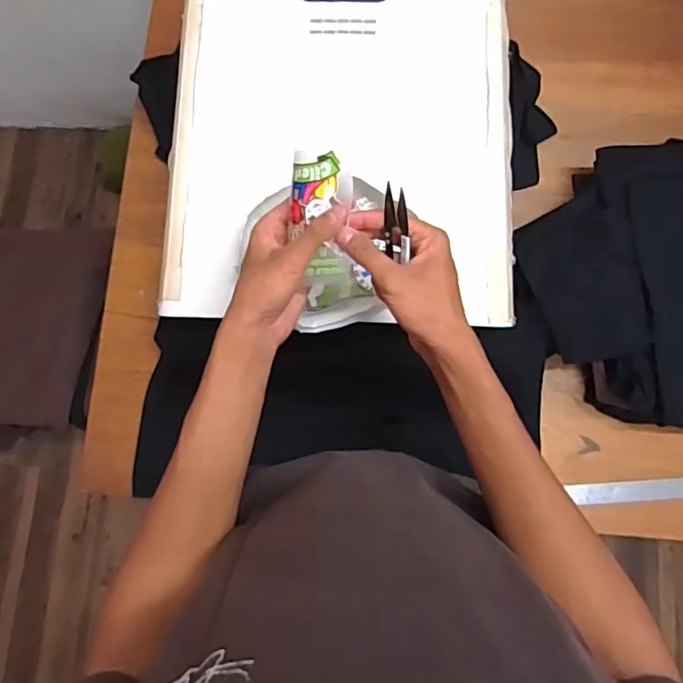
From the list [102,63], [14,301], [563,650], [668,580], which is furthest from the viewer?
[102,63]

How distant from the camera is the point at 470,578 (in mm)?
329

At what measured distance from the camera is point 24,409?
99.5 cm

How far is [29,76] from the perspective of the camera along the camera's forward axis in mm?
1759

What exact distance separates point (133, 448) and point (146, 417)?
0.04 meters

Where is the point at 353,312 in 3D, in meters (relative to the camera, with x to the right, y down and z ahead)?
(0.012, -0.032, 0.565)

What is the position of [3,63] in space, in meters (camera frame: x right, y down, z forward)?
(-1.146, -0.941, 1.710)

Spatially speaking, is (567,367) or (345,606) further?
(567,367)

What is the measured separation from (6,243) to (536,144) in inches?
35.59

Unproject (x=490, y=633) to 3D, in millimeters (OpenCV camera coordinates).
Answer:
(72, 141, 284)

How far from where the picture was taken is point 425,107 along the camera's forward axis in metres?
0.64

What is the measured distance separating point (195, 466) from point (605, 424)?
57.9 cm

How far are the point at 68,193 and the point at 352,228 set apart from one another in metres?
1.54

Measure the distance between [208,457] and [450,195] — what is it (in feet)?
1.33

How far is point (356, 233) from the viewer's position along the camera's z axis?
1.450ft

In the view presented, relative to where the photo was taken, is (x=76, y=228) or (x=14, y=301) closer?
(x=14, y=301)

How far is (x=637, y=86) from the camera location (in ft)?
2.64

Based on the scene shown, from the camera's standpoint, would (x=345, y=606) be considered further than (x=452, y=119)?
No

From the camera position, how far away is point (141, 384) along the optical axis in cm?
75.3

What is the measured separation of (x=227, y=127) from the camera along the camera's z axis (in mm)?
632

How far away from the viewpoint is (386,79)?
639 millimetres

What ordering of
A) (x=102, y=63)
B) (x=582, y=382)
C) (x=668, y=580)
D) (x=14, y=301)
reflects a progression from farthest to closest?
(x=102, y=63) → (x=668, y=580) → (x=14, y=301) → (x=582, y=382)

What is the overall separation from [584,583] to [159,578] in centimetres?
29.8
